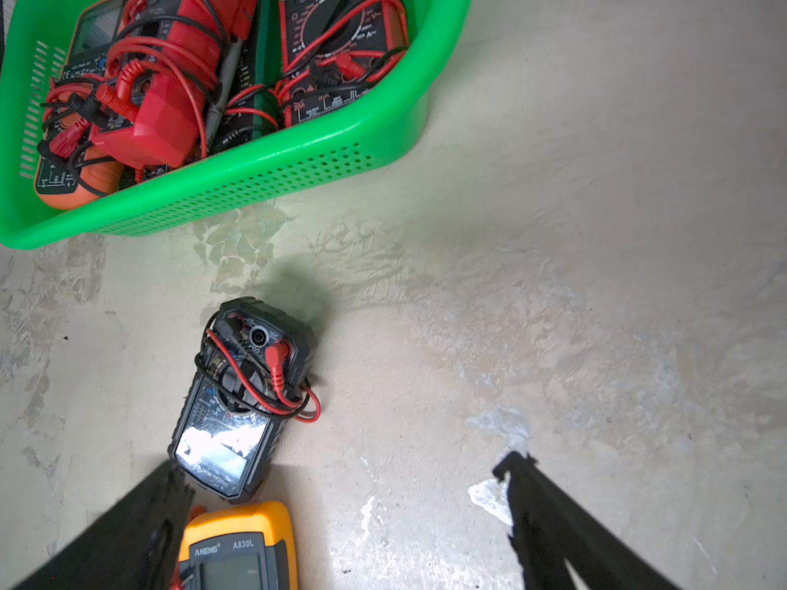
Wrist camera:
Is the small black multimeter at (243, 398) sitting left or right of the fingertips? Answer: Left!
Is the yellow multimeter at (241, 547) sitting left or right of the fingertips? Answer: Left!
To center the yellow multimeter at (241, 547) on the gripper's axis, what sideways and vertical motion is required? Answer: Go 6.6 centimeters left and 13.7 centimeters down.
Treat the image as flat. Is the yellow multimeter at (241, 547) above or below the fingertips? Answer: In the image, the yellow multimeter at (241, 547) is below the fingertips.
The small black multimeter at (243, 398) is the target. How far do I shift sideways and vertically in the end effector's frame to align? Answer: Shift 6.7 centimeters left and 6.6 centimeters down.
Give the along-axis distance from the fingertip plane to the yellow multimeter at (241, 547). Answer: Still 5.6 centimeters.
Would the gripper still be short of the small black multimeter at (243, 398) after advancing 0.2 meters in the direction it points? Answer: nope
